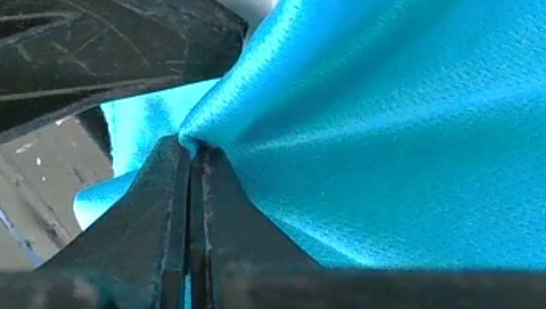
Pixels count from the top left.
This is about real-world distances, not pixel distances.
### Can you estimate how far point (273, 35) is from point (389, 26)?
Roughly 0.026 meters.

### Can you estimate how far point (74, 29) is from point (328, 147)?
Roughly 0.058 meters.

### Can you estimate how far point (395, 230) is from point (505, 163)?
Roughly 0.025 meters.

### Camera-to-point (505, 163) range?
Roughly 0.138 meters.

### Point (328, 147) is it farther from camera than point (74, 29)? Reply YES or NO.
YES.

